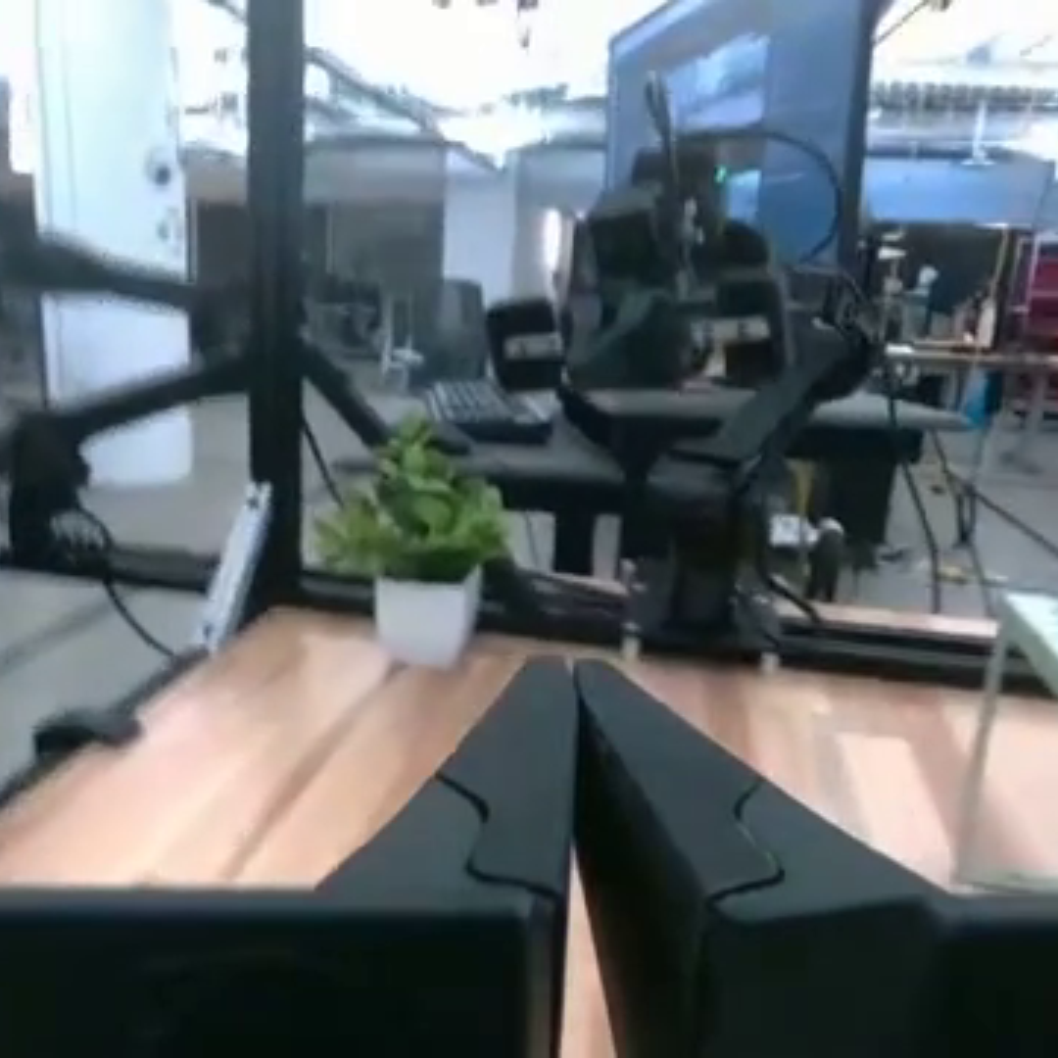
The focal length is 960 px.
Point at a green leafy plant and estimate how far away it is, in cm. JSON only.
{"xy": [415, 527], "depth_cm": 67.6}
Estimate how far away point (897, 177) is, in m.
4.223
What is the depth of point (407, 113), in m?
4.316
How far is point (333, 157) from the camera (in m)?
4.362
